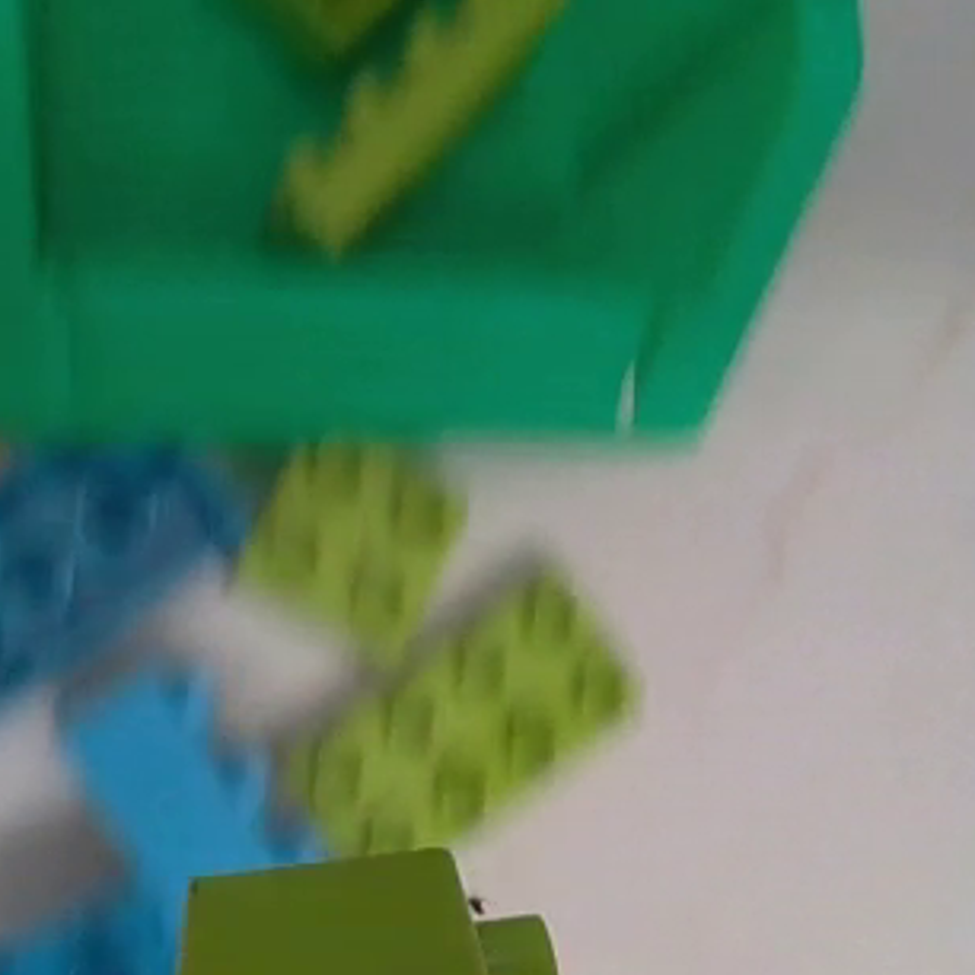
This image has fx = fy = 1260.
Which side of the blue lego at <62, 552> would you tap to send it away from the middle of the picture, right or left? Format: JSON
=> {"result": "right"}
Is the small green brick at <352, 536> the wrong answer to 'which is more to the left in this image, the small green brick at <352, 536> or the blue lego at <62, 552>?'
Format: JSON
=> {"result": "yes"}
